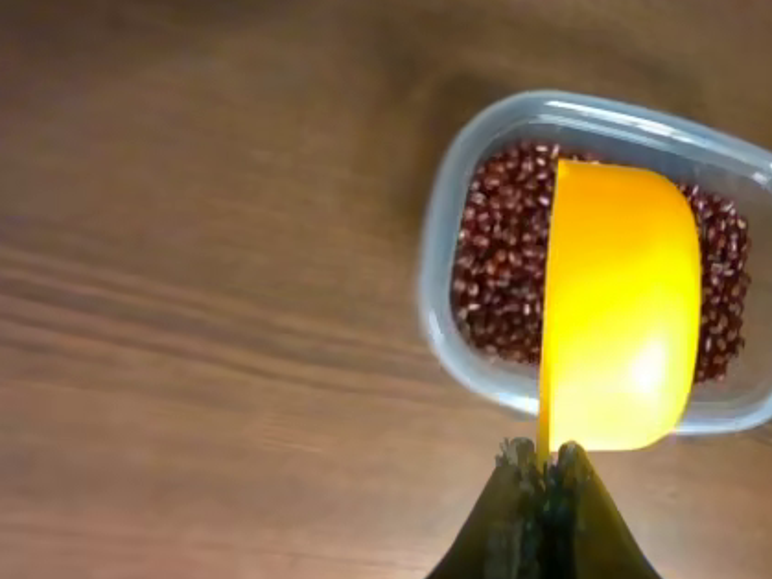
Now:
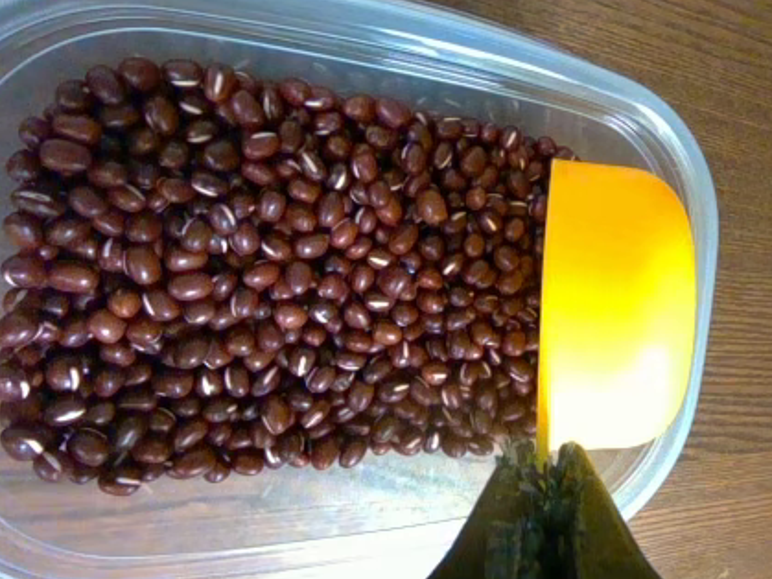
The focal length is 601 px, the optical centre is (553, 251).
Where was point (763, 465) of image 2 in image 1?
out of view
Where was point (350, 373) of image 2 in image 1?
hidden
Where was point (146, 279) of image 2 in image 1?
[512, 242]
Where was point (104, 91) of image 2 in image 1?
[511, 151]
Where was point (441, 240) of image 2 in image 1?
hidden
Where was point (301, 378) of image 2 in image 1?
hidden
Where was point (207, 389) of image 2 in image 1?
[526, 311]
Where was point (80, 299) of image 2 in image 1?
[481, 251]
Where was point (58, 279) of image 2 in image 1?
[475, 239]
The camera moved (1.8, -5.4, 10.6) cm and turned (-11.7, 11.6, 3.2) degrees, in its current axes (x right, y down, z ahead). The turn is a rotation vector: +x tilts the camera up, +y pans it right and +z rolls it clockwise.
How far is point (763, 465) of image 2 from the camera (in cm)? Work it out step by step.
Match in image 1: out of view, so can't triangulate
Estimated depth ~ 28.6 cm
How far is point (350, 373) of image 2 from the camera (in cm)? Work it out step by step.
Match in image 1: hidden, so can't triangulate
Estimated depth ~ 14.8 cm
